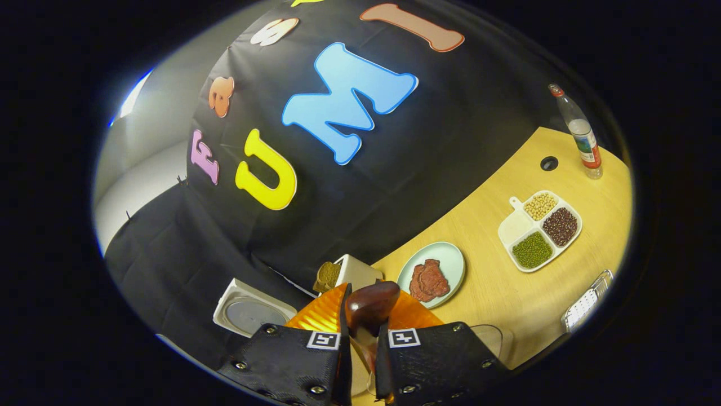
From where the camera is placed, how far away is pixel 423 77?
0.319m

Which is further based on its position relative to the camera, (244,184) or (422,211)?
(244,184)

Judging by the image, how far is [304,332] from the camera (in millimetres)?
62

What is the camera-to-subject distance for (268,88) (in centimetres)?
42.3

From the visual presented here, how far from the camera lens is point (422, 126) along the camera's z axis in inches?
15.96

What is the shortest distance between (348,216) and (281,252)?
1.619ft

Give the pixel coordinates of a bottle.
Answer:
(581, 135)

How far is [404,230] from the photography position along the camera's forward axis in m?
0.611

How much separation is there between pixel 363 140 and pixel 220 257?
42.53 inches

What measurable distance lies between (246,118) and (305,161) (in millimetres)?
332

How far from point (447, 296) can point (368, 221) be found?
382 mm

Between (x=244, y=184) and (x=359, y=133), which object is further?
(x=244, y=184)

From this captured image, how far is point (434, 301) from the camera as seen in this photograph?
0.353 meters

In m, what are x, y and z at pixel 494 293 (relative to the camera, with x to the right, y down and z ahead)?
(0.261, 0.194, 0.245)

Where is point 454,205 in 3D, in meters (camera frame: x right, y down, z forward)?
(0.292, -0.004, 0.519)

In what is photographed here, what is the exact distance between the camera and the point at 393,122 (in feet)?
1.375

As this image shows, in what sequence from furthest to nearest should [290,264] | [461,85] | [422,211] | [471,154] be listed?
1. [290,264]
2. [422,211]
3. [471,154]
4. [461,85]

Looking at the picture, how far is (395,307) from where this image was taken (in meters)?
0.099
